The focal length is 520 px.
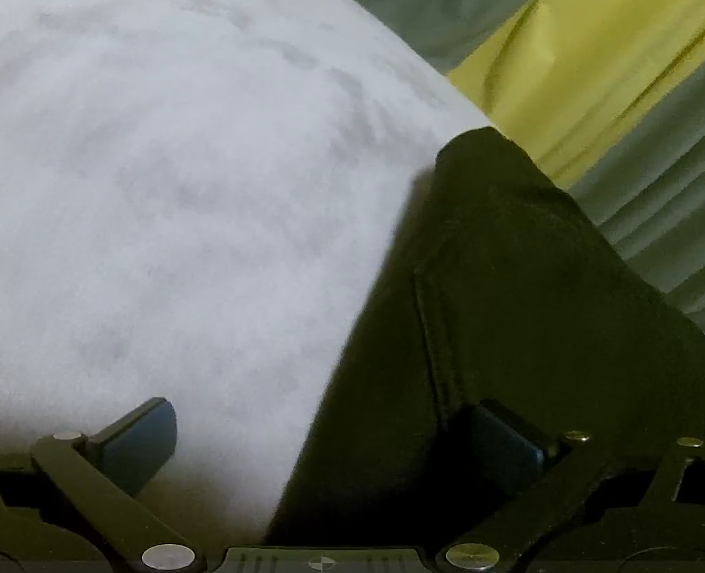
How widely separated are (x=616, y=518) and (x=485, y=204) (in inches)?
7.33

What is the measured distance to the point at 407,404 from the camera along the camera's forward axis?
0.161m

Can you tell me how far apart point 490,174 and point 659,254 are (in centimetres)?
106.5

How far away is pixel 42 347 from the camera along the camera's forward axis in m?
0.125

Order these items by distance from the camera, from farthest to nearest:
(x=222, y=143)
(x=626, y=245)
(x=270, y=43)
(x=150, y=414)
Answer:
(x=626, y=245)
(x=270, y=43)
(x=222, y=143)
(x=150, y=414)

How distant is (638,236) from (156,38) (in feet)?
3.757

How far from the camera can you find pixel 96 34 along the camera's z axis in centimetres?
19.6

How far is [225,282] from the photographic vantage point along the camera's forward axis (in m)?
0.175

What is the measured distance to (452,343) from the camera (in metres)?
0.181

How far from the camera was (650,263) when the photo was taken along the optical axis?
3.632 feet

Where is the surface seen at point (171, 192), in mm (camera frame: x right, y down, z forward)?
(-67, -35, 180)

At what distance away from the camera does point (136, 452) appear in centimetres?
11.0

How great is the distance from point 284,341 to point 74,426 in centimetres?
7.8

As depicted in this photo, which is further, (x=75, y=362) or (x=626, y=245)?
(x=626, y=245)

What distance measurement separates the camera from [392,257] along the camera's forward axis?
0.235m

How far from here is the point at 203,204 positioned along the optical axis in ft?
0.612

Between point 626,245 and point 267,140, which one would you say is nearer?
point 267,140

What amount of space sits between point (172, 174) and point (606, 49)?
882mm

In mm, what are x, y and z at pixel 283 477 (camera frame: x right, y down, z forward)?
(-21, 59, 150)

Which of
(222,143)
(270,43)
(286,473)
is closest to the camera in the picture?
(286,473)

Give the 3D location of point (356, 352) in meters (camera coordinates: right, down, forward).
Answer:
(0.001, 0.023, 0.182)

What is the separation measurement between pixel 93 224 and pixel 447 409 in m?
0.131

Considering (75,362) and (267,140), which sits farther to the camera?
(267,140)
